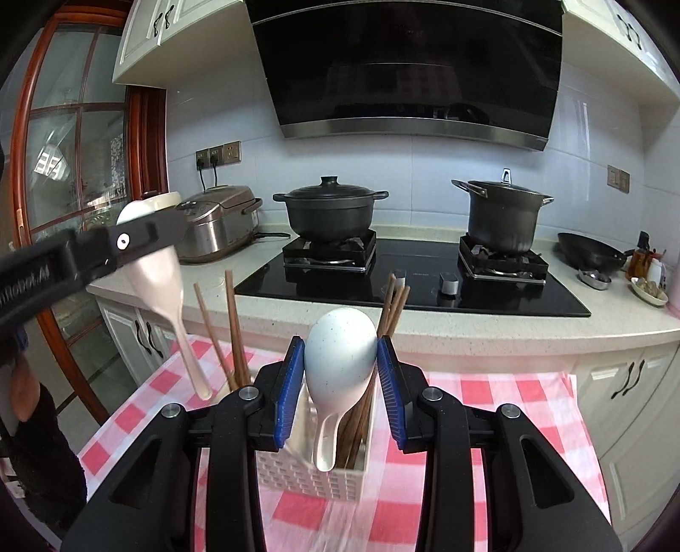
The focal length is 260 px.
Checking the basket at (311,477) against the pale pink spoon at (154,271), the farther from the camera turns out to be the basket.
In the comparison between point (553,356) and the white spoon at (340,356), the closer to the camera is the white spoon at (340,356).
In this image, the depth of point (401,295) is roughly 23.2 centimeters.
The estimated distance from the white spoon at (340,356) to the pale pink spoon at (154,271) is 10.0 centimeters.
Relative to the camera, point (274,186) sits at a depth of 97.7 centimeters.
